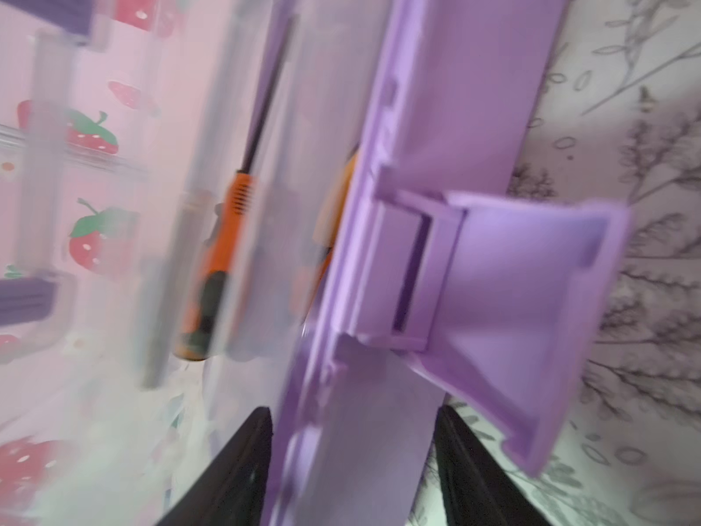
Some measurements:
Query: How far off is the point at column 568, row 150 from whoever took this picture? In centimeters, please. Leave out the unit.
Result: 10.5
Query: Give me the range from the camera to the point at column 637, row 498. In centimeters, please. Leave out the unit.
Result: 8.2
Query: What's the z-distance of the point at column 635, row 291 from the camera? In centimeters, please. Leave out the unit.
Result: 8.6
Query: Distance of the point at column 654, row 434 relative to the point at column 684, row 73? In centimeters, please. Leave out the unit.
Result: 9.6
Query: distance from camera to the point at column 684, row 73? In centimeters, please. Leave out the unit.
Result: 8.3
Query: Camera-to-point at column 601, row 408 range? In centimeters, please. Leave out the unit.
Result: 9.0
